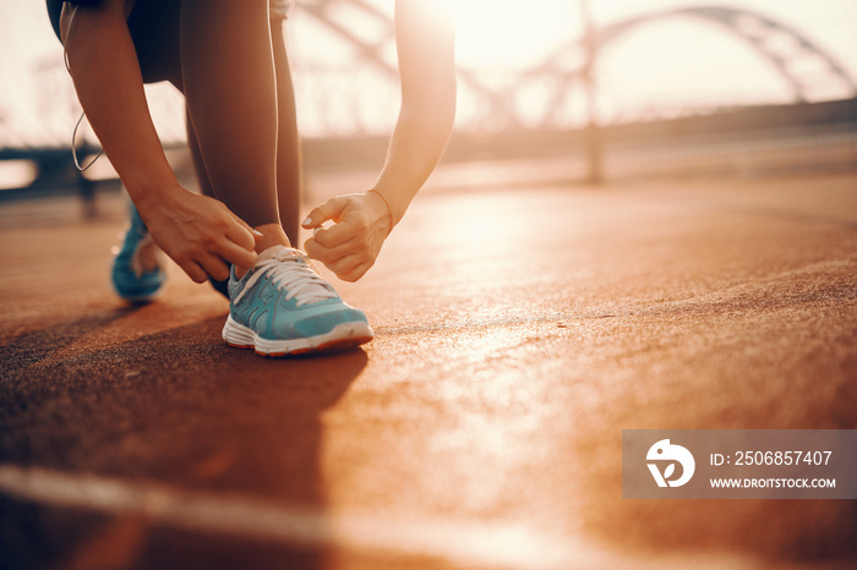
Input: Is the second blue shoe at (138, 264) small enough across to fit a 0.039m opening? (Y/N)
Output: N
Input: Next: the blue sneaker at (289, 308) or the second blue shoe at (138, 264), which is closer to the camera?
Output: blue sneaker
